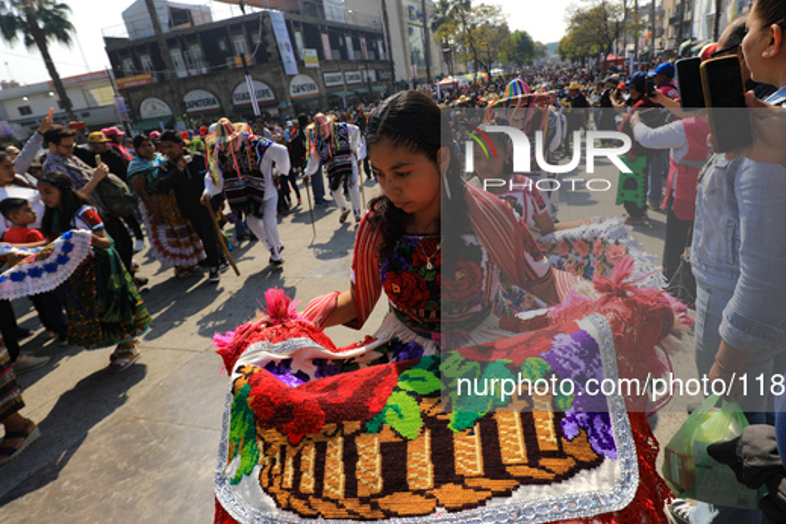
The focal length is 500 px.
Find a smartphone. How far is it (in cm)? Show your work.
Location: (726, 103)
Edge pixels: (718, 58), (733, 149)
Size in the image = √((733 − 718)² + (149 − 58)²) = 92 px
Real size ≈ 17.2 cm
Distance from the camera = focal length × real size ÷ size in the image = 500 × 17.2 ÷ 92 = 93.5 cm
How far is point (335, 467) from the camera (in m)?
1.103
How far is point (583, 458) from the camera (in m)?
1.070
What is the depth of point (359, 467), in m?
1.097
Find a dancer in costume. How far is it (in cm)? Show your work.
Location: (94, 279)
Edge pixels: (55, 173), (127, 367)
Size in the image = √((127 − 55)² + (367 − 173)²) = 207 px
Real size ≈ 126.4 cm
Distance from the camera = focal length × real size ÷ size in the image = 500 × 126.4 ÷ 207 = 305.3 cm
